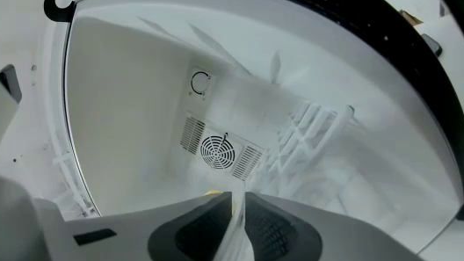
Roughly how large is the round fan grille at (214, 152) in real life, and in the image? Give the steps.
Actual size: about 7.7 cm
Edges: (200, 152), (234, 152)
Size in pixels = 234 - 200 = 34 px
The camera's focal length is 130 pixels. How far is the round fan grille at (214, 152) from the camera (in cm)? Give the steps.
Distance = focal length * actual size / size in pixels = 130 * 7.7 / 34 = 29.4 cm
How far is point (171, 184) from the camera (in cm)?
34.4
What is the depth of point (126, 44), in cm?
11.4
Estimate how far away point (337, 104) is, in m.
0.069
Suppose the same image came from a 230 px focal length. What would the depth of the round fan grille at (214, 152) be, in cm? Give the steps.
Distance = focal length * actual size / size in pixels = 230 * 7.7 / 34 = 52.1 cm
